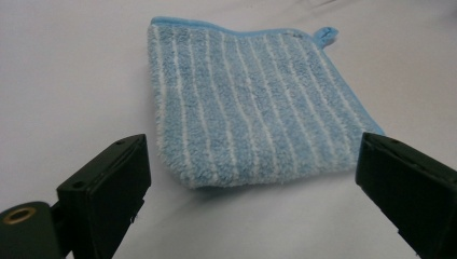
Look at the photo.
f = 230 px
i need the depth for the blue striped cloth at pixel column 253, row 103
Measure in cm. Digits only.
16.5

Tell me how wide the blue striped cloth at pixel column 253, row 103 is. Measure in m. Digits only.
0.145

